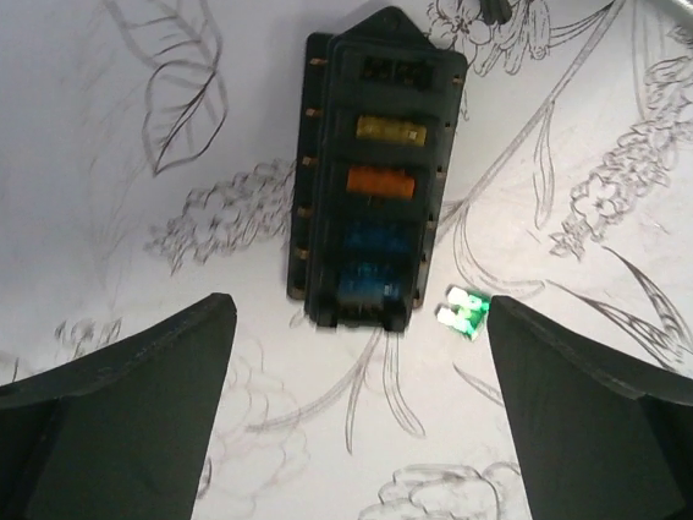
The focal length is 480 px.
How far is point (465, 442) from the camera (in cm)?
22.3
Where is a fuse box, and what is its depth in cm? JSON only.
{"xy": [381, 92], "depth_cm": 13.5}
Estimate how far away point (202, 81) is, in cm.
15.7
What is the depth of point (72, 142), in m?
0.161
